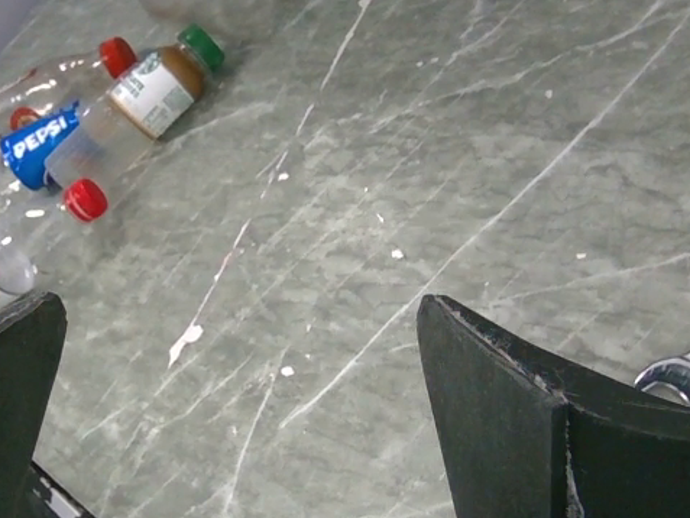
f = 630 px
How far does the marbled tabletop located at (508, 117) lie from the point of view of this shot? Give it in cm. It's about 39.0 centimetres away.
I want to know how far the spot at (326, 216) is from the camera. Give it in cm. Somewhere near 41.2 centimetres.
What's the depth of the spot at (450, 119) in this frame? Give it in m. Depth: 0.406 metres.
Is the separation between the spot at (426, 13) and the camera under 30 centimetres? nope
